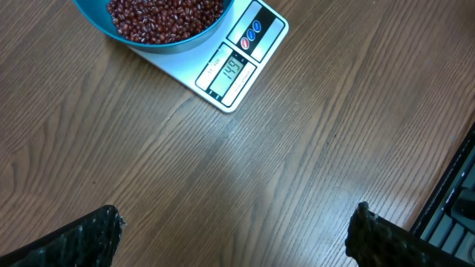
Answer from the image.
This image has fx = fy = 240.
the 3d offset from hand to the display at x=231, y=69 in hand frame I'd say 0.008 m left, 0.010 m up and 0.248 m forward.
Give me the side offset to the blue bowl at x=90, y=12, measured from the fingertips. Approximately 0.143 m left.
How much up-down offset separates the blue bowl from the TCP's approach line in the tool frame? It's 0.077 m up.
How far does the blue bowl lie from the point of view of this shot? I'd estimate 0.232 m.
